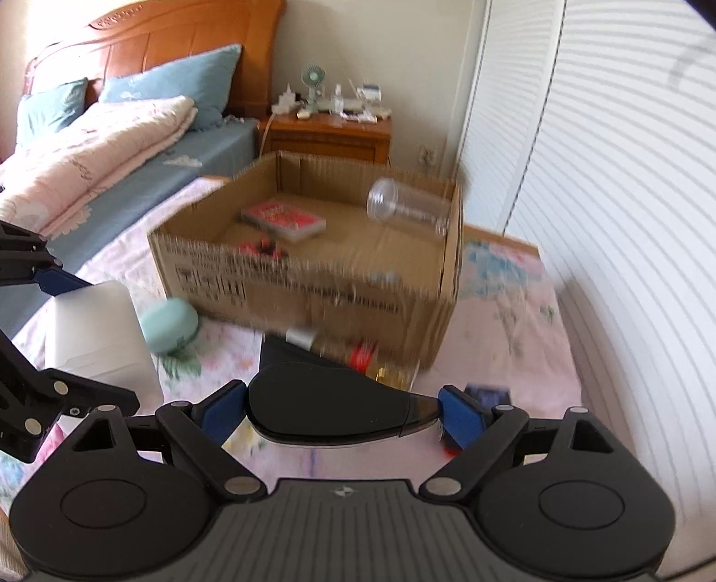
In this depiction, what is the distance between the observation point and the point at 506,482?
53 mm

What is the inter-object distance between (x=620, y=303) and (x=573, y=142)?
12.46 inches

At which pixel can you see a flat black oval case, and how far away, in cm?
(333, 406), 12.5 cm

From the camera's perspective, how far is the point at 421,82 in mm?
1274

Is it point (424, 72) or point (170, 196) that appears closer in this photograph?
point (170, 196)

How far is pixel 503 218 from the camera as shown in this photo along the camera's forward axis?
80.5 centimetres

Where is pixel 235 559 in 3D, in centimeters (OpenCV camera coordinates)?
(-1.7, 3.8, 3.5)

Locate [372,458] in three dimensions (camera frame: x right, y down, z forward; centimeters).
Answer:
(1.1, 11.1, 20.7)

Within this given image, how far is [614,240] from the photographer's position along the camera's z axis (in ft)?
1.257

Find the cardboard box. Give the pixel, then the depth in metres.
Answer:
(310, 287), 0.235 metres

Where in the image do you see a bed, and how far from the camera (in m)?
(104, 164), 0.661 m

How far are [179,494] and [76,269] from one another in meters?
0.616

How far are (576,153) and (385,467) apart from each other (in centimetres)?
59.1

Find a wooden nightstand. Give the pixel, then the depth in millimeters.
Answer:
(328, 132), 1082 millimeters

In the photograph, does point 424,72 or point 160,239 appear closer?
point 160,239

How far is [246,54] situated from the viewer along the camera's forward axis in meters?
1.062

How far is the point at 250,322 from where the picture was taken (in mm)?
275

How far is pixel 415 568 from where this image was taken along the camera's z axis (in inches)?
1.40

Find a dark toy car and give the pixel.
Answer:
[486,397]

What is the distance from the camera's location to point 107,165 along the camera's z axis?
0.670 metres

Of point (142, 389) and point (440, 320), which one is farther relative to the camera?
point (440, 320)

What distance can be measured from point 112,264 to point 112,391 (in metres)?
0.292
